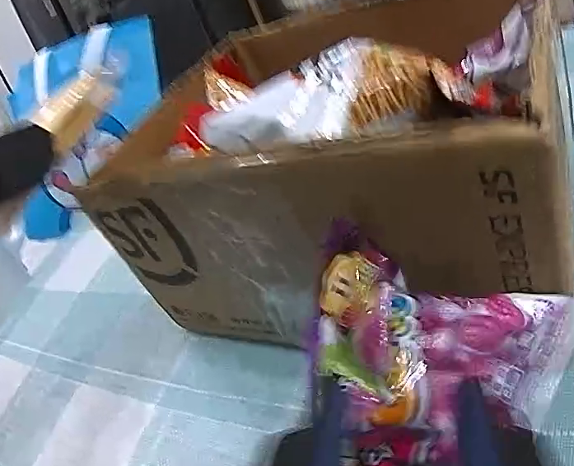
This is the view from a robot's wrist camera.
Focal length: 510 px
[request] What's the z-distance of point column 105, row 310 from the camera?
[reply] It's roughly 14.8 inches from the lens.
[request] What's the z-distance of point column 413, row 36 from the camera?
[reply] It's roughly 11.0 inches from the lens.
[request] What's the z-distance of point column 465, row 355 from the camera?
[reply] It's roughly 4.8 inches from the lens.
